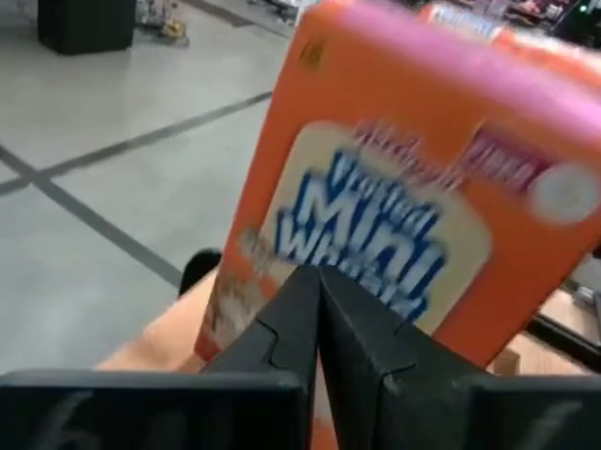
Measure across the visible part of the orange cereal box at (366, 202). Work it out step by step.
True span ~ 7.6 cm
Opposite edges: (250, 165), (571, 268)
Span in pixels = sqrt((571 - 250)**2 + (268 - 165)**2) = 337 px
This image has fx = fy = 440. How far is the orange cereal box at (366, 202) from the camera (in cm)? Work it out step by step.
Distance = focal length * true span / span in pixels = 440 * 7.6 / 337 = 9.9 cm
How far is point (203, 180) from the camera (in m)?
2.04
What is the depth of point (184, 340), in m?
0.16
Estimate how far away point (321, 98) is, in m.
0.10
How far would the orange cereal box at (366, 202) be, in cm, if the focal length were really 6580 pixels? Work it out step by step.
Distance = focal length * true span / span in pixels = 6580 * 7.6 / 337 = 148.4 cm
